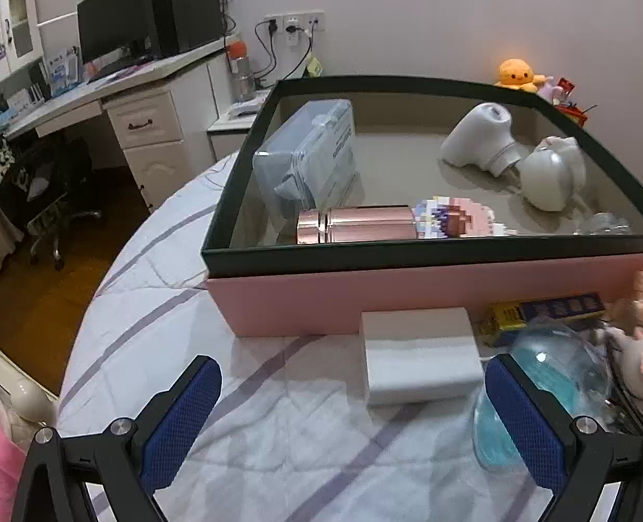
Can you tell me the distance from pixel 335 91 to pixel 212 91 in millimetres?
968

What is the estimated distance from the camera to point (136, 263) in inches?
7.71

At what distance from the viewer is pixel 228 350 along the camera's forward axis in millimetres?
149

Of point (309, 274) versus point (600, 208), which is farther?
point (600, 208)

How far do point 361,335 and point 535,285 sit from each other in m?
0.088

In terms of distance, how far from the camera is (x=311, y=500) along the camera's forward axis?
0.099 meters

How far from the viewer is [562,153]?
0.596 ft

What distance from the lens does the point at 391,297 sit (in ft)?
0.433

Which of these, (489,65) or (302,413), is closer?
(302,413)

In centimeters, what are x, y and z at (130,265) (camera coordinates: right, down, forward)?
(-13.3, 0.3, 19.5)

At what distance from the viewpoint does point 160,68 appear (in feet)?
2.391

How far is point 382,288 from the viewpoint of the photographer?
12.8 centimetres

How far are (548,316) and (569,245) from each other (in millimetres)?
39

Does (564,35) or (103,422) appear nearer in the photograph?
(103,422)

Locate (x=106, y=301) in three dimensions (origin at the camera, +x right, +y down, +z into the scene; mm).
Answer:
(-143, 26, 175)

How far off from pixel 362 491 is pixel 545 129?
0.350 meters

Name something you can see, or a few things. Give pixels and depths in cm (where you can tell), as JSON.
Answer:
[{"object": "white rectangular block", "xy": [420, 358], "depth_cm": 12.0}, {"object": "rose-gold cylinder", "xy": [358, 232], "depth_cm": 13.4}, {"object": "yellow-and-blue packet", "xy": [555, 307], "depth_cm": 13.1}, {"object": "clear plastic case", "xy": [314, 158]}, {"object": "bed", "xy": [306, 469], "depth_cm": 10.8}, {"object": "big box", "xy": [410, 293], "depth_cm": 13.0}]

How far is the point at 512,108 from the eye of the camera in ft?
0.890
